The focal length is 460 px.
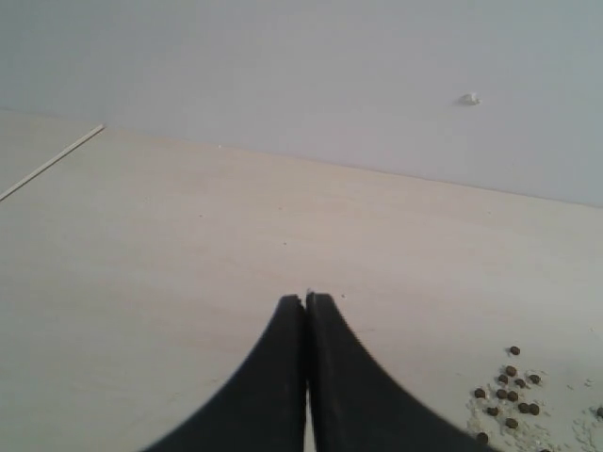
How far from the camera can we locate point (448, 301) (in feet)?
1.466

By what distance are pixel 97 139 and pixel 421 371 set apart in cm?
54.0

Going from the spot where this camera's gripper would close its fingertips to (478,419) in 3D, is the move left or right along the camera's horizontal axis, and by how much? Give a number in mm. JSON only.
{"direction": "right", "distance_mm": 126}

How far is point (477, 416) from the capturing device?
1.111ft

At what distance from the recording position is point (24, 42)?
0.660 m

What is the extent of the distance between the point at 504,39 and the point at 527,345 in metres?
0.370

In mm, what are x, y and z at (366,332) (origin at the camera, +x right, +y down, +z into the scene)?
(57, 109, 398)

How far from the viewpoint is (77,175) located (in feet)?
1.883

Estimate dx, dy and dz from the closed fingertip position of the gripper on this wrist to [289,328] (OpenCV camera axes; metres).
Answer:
(-0.004, -0.006, -0.023)

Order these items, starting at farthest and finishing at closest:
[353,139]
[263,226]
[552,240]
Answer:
[353,139] > [552,240] > [263,226]

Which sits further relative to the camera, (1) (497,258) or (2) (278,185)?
(2) (278,185)

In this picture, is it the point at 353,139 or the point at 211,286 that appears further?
the point at 353,139

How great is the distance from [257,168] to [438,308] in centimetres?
32.2

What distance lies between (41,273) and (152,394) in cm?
17.1

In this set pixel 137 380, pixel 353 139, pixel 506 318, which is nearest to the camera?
pixel 137 380

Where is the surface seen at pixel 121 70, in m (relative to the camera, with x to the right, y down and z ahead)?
(-0.253, -0.191, 0.662)

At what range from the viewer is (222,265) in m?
0.454

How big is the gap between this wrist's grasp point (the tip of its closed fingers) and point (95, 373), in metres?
0.273

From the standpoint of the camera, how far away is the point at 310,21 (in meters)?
0.592

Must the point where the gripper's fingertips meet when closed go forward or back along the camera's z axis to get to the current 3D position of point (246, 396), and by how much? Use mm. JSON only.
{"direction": "back", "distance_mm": 47}

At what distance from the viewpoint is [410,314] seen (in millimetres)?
426

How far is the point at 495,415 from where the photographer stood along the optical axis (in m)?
0.340

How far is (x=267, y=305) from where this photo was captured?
412mm

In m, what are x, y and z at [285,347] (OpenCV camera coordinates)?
(-0.003, 0.027, 0.089)

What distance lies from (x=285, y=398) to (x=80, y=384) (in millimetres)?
307

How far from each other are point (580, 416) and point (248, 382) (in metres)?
0.371

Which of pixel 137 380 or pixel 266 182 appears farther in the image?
pixel 266 182
